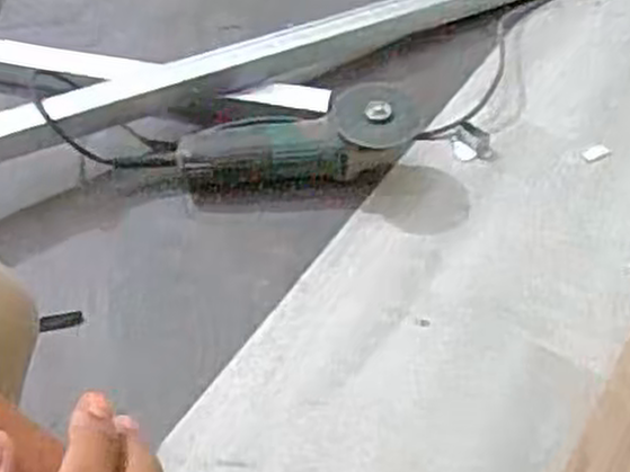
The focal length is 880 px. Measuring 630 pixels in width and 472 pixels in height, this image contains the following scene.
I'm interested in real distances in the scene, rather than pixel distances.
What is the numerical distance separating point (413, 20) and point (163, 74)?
0.335 metres

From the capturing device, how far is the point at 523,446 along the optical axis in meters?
0.806

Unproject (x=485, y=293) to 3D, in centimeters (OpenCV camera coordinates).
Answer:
(17.2, 5.6, 91.7)

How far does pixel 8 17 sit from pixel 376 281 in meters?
0.754

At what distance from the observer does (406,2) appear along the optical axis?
111.9cm

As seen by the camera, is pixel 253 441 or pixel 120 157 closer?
pixel 253 441

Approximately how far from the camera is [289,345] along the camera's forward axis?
0.872 meters

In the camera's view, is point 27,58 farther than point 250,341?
Yes

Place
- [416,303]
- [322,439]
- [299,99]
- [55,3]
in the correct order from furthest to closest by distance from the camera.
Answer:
[55,3] → [299,99] → [416,303] → [322,439]

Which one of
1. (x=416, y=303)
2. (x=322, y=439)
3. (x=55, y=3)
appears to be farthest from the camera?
(x=55, y=3)

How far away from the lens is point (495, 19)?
1143mm

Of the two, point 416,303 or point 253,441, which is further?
point 416,303

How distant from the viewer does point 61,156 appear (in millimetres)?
941

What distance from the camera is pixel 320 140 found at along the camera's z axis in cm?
94.9

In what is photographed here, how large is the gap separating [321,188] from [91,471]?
69.0cm

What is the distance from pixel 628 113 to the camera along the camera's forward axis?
3.557 feet

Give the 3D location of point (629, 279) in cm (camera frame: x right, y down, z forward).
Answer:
(31.8, 4.2, 92.2)

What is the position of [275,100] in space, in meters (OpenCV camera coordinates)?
(-0.047, -0.160, 1.026)

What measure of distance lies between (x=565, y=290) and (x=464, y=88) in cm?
28.5

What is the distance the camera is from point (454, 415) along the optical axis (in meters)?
0.824

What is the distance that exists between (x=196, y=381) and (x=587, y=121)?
0.563 meters

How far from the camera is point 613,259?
36.96 inches

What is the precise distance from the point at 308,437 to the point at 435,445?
0.112 metres
